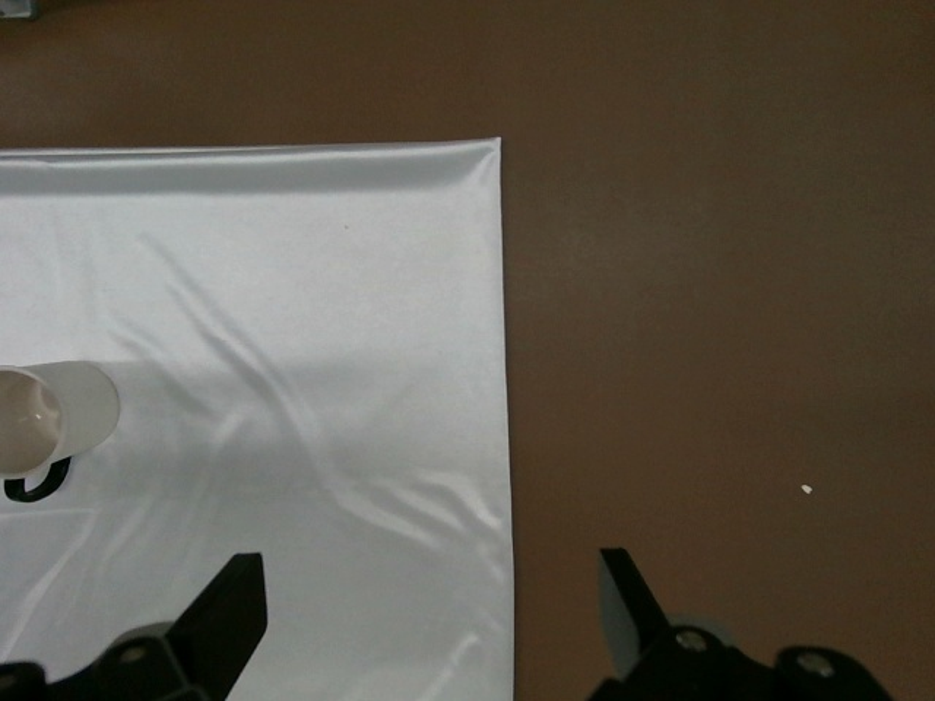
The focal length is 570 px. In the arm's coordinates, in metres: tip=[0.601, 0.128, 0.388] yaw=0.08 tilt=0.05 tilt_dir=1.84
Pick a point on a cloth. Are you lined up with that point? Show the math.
Cloth: pixel (263, 367)
Where the gripper would land: (459, 385)
Error right in the image ≈ -0.191 m
Error up in the image ≈ 0.021 m
Image right, in the arm's axes = (cos(yaw), sin(yaw)) = (cos(0.08), sin(0.08)) = (0.997, 0.080)
Image up, in the arm's axes = (-sin(yaw), cos(yaw)) = (-0.080, 0.997)
Move = error right * image right + error up * image up = -0.191 * (0.997, 0.080) + 0.021 * (-0.080, 0.997) = (-0.192, 0.006) m
New position = tip + move = (0.601, 0.128) + (-0.192, 0.006) = (0.409, 0.134) m
Distance to move = sqrt((-0.192)^2 + 0.006^2) = 0.192 m
Lined up (within 0.02 m)? 0.192 >= 0.02, so no
